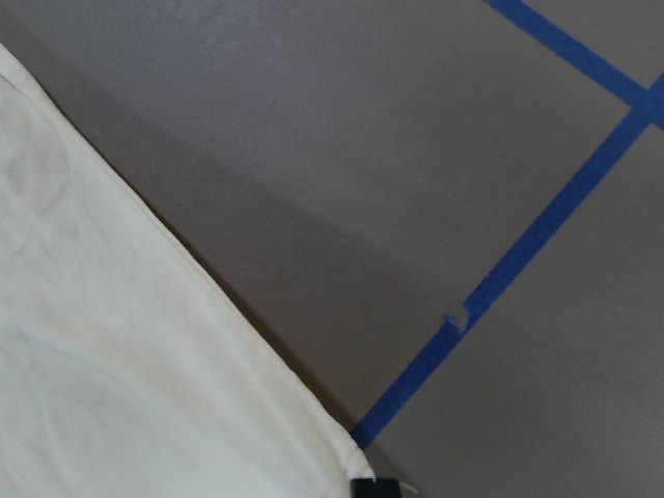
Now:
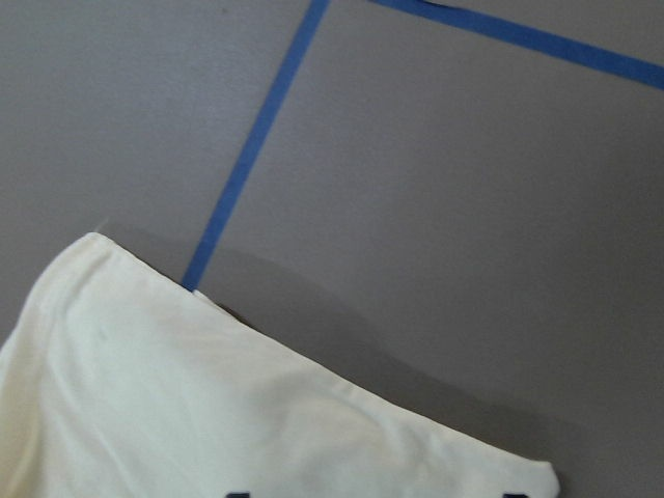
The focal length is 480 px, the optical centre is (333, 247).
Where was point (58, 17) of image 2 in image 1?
out of view
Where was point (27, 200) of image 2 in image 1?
out of view
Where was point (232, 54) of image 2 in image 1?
out of view
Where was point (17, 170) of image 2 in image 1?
out of view
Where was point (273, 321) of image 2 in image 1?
out of view
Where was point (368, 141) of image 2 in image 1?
out of view
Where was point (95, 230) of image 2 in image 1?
out of view
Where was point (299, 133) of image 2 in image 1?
out of view
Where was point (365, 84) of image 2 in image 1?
out of view
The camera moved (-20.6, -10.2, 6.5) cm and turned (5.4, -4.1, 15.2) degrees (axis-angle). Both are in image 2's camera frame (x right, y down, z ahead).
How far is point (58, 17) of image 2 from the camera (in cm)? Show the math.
Same point in image 1: out of view, so can't triangulate
Depth ≈ 30.0 cm
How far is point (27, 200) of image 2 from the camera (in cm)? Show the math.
Same point in image 1: out of view, so can't triangulate
Depth ≈ 29.2 cm
